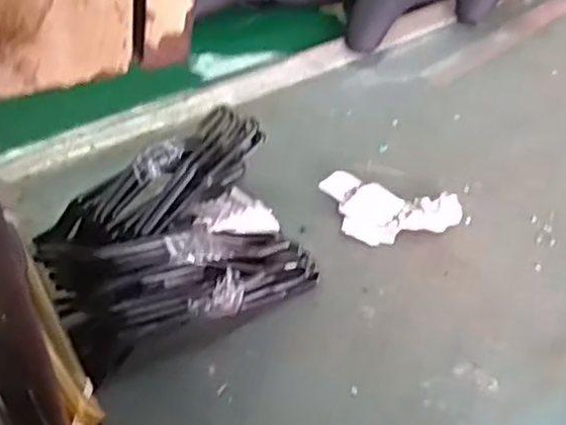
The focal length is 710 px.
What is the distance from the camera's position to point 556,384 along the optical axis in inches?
22.38

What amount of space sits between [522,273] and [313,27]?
50.5 centimetres

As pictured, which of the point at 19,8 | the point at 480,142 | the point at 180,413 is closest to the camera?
the point at 19,8

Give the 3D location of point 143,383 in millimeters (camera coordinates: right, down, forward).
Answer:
(-106, 129, 535)

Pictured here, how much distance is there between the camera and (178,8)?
0.212 meters

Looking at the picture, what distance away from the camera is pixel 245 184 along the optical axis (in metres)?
0.689

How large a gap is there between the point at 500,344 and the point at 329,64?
39.9cm

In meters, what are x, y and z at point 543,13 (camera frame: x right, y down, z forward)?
(0.336, -0.257, 0.918)

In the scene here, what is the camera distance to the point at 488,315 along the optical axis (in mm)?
608

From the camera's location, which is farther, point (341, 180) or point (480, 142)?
point (480, 142)

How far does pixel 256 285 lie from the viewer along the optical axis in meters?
0.560

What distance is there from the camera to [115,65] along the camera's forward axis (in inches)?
8.39

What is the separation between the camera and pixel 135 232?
0.571m

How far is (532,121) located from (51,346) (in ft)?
1.831

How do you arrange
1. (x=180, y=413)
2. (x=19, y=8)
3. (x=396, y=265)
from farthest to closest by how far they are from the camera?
(x=396, y=265) > (x=180, y=413) > (x=19, y=8)

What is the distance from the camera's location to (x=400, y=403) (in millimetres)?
544

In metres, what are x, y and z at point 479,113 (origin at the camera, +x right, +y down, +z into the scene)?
(0.218, -0.109, 0.786)

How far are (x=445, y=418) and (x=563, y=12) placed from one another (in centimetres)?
60.9

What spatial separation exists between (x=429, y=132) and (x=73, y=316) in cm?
41.8

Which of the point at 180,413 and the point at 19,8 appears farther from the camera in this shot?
the point at 180,413

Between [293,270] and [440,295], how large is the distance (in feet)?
0.447

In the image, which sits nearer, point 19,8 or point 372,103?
point 19,8

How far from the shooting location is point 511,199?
2.290 feet
